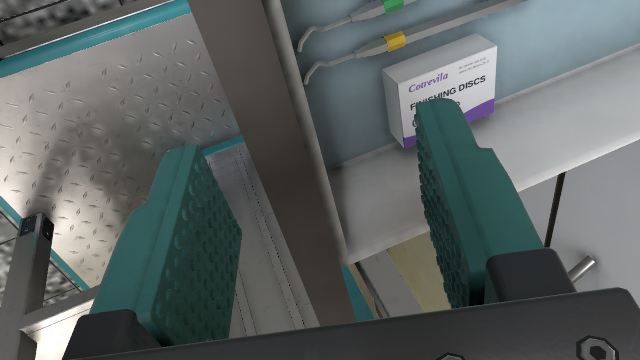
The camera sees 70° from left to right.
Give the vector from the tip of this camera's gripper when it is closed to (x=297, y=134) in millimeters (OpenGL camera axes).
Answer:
(-7, 14, -21)

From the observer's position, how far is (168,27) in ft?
2.26

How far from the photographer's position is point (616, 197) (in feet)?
1.17

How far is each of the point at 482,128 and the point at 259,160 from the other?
0.590 ft

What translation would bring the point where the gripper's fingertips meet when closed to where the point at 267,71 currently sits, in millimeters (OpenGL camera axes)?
(-15, 31, -4)

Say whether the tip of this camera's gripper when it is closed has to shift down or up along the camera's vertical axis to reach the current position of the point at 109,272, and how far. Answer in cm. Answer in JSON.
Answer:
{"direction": "down", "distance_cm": 2.0}

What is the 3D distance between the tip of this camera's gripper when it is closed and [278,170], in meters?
0.03

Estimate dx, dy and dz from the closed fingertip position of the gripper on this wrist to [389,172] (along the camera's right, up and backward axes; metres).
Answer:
(0.042, 0.003, -0.141)

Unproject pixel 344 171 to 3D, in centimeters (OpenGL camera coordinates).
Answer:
(1.5, 0.5, -28.1)

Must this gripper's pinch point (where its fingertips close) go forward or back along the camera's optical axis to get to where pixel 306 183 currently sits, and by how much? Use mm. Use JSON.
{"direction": "forward", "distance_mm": 35}

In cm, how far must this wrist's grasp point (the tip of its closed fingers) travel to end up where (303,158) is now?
2.9

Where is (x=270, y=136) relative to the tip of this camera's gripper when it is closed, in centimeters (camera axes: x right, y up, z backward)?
(-1.6, 1.3, -1.8)

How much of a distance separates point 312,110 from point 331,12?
54 mm

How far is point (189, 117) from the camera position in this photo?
31.09 inches

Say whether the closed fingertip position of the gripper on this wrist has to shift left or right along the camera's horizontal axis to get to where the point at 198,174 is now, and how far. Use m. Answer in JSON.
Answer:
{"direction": "left", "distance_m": 0.031}

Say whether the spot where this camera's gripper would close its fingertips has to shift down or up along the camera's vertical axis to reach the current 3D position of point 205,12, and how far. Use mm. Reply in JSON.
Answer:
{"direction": "up", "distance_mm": 42}

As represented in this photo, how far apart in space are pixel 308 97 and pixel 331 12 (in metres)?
0.05

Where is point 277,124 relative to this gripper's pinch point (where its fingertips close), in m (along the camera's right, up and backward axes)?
(-0.013, 0.017, -0.016)

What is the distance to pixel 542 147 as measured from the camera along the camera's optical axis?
0.856 feet

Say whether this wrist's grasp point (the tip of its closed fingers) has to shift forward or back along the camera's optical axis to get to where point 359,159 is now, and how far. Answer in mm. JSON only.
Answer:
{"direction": "forward", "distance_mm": 154}
